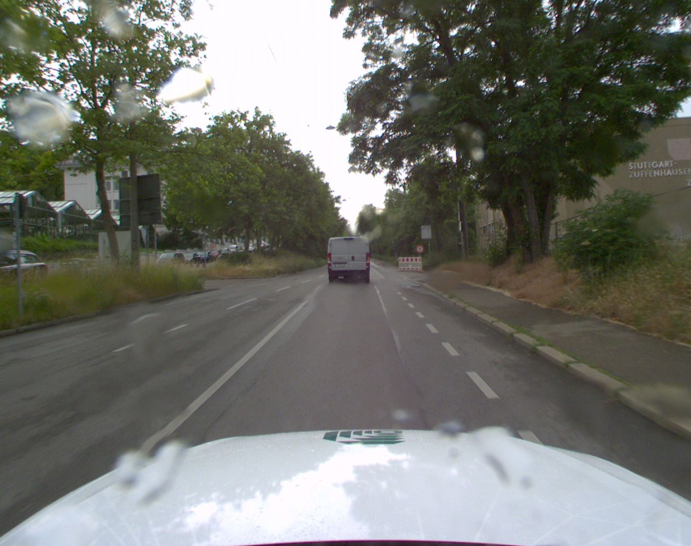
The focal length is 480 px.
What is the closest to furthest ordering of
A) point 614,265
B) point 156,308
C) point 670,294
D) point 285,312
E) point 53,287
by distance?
point 670,294 < point 614,265 < point 285,312 < point 53,287 < point 156,308

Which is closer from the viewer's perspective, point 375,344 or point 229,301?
point 375,344

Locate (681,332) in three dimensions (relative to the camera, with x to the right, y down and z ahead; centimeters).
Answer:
(465, 81, 662)

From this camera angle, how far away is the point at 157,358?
762cm

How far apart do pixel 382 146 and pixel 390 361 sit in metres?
15.3

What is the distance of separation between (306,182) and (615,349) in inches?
1421

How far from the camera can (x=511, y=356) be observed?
267 inches

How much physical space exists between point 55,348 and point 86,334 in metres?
1.57

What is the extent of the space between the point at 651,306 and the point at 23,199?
43.9 ft

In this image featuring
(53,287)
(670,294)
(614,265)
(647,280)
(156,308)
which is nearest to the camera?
(670,294)

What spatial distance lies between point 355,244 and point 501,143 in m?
9.32

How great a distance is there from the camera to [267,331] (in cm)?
940

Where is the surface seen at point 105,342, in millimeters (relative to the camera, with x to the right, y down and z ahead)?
(-4505, 1269, 9269)

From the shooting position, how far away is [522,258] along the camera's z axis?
16.9 m

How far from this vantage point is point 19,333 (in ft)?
35.5

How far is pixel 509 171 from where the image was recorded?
49.3ft

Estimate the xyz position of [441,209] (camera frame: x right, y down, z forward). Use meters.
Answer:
(7.34, -4.79, 36.49)

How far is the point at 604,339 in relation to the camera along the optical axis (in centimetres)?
711

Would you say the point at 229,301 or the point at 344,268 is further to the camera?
the point at 344,268

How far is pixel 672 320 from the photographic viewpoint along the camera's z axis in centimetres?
696

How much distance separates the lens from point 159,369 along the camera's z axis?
265 inches

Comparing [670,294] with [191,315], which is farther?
[191,315]

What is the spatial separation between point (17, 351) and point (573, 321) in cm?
989
